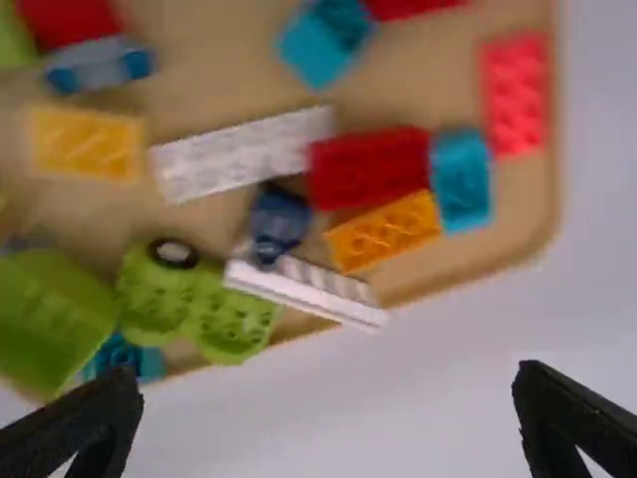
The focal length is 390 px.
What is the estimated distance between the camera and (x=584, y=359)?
336 mm

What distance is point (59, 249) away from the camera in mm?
234

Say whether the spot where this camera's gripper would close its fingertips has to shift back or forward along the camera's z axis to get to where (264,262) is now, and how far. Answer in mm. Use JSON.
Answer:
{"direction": "forward", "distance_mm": 115}

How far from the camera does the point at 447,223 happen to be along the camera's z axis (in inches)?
9.13

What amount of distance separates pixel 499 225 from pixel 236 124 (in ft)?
0.598

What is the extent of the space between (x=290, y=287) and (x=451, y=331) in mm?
153

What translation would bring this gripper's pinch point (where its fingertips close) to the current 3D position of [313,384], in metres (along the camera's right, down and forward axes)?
(-0.012, 0.078, 0.212)

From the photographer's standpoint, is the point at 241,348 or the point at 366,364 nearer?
the point at 241,348

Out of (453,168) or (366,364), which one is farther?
(366,364)

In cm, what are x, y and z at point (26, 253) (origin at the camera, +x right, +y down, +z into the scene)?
(-16.0, 0.6, 20.4)

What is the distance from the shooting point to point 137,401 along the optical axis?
3.71 inches

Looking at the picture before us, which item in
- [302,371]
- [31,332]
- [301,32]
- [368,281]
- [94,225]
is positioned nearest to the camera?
[301,32]

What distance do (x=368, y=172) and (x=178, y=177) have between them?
103 mm

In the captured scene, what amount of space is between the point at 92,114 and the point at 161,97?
0.035 meters

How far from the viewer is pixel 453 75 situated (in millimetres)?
217

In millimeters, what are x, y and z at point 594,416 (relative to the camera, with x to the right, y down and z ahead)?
(47, 31, 67)

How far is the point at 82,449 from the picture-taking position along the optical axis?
0.074 m

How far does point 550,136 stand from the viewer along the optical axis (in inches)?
9.36

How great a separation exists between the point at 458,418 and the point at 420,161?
0.834ft

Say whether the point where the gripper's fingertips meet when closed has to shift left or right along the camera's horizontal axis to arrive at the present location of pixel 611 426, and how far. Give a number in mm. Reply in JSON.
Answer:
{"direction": "right", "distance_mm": 47}

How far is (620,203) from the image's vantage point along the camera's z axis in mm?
272

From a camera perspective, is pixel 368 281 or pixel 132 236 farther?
pixel 368 281

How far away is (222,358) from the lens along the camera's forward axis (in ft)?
0.812

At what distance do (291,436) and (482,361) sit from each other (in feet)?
0.567

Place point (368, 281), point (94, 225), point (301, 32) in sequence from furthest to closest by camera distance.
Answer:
point (368, 281) → point (94, 225) → point (301, 32)

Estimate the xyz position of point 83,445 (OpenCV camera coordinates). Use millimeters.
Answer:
(-47, 39, 73)

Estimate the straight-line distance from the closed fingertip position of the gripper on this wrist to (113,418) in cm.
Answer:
4.8
